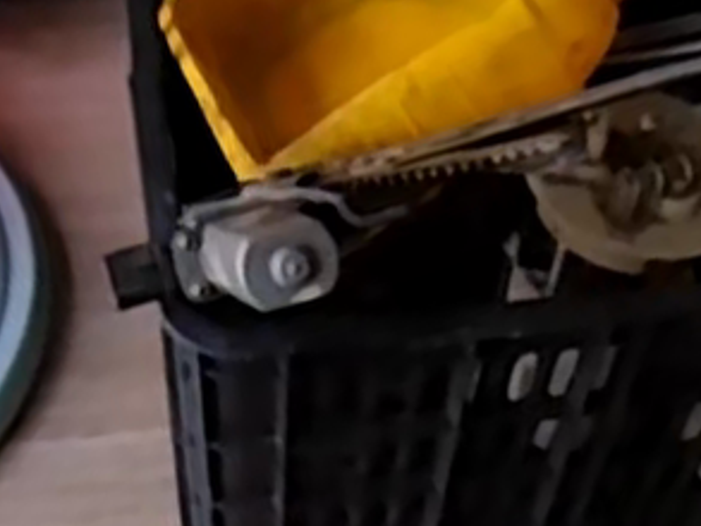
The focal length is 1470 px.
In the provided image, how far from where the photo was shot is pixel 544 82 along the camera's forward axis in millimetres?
712

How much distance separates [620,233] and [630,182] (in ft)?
0.08

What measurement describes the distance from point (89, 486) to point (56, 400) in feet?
0.24

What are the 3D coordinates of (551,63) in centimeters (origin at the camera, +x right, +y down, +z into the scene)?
(9.7, -9.7, 70.9)

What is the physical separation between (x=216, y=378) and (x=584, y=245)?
212mm

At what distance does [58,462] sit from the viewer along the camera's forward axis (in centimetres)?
88.2

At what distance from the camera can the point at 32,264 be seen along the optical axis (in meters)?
0.93

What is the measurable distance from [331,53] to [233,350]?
0.31 m

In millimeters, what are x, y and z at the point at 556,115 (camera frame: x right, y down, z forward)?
(96, -69, 683)

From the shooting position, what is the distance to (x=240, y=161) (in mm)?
736

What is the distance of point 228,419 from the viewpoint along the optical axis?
654 mm

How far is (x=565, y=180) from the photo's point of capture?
742 millimetres

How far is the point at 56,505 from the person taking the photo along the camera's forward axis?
85.9 centimetres

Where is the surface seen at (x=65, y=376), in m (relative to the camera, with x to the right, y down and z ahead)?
(-0.178, 0.071, 0.926)

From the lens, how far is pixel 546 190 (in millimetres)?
742

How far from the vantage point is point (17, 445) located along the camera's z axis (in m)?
0.90
